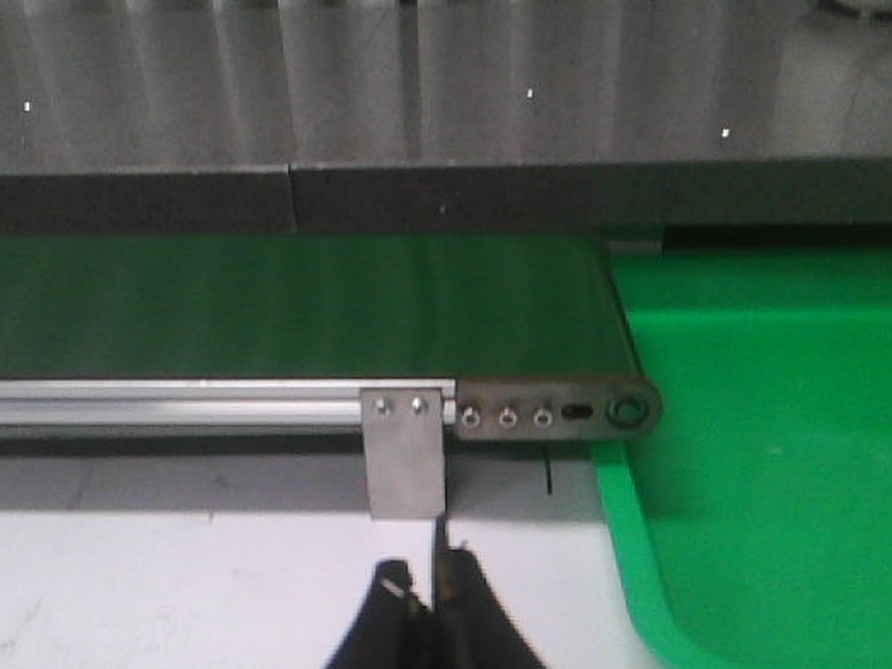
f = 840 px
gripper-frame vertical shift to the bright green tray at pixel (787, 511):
down by 10.7 centimeters
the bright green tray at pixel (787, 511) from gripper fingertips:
29.7 centimeters
